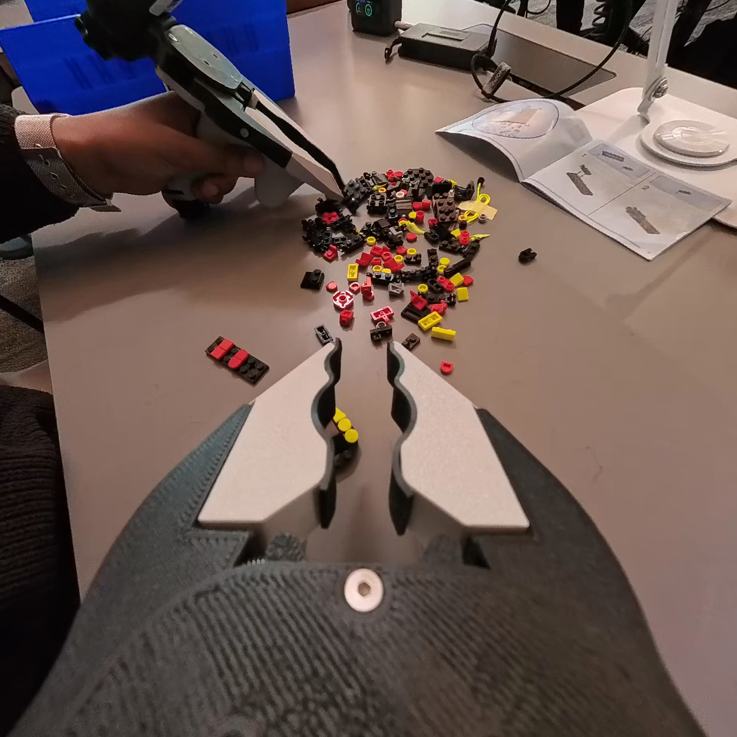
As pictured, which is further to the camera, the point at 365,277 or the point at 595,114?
the point at 595,114

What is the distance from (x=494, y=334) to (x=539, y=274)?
7.3 cm

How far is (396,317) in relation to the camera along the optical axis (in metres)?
0.240

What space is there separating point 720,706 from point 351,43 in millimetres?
777

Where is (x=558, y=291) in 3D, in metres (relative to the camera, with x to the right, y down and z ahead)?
(0.147, -0.059, 0.245)

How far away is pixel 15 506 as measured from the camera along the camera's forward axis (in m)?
0.159

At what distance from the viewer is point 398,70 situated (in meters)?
0.452

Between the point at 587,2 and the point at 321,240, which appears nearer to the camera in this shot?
the point at 321,240

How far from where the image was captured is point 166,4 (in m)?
0.202

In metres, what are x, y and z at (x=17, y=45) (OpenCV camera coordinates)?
(-0.329, -0.304, 0.299)

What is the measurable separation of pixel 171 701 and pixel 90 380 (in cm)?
25.7

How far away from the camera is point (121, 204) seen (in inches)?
12.87

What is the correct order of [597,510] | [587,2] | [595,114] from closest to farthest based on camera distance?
1. [597,510]
2. [595,114]
3. [587,2]

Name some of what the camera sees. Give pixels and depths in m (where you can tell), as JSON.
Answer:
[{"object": "yellow-and-black sub-assembly", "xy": [345, 427], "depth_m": 0.189}, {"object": "blue bin", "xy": [110, 64]}]

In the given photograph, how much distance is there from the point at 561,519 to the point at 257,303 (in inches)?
9.55

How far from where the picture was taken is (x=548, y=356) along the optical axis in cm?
21.7

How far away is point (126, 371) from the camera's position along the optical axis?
8.94 inches

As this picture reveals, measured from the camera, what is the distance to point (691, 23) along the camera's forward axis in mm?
1290
